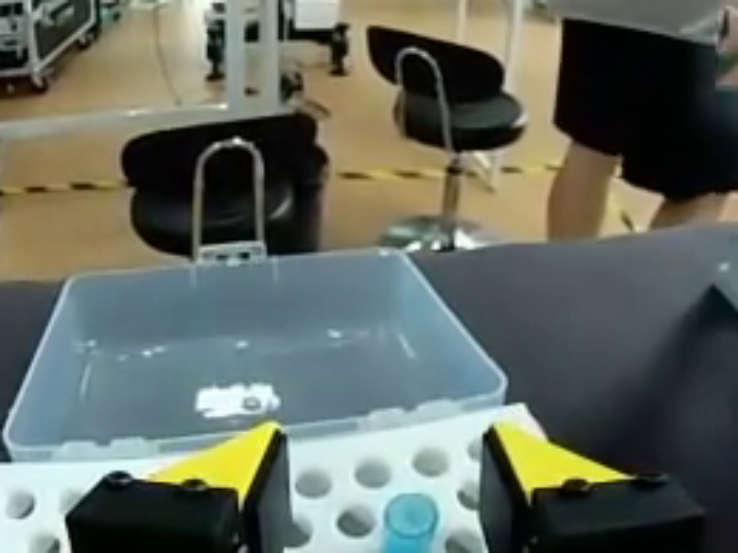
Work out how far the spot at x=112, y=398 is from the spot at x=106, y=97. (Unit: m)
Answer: About 2.635m
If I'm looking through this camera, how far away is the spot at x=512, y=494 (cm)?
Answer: About 8.8cm
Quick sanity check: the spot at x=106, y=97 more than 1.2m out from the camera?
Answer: Yes
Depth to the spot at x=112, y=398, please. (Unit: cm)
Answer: About 20.7cm
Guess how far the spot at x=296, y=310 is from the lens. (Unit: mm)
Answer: About 235mm
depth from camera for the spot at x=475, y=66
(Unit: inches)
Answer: About 43.1in
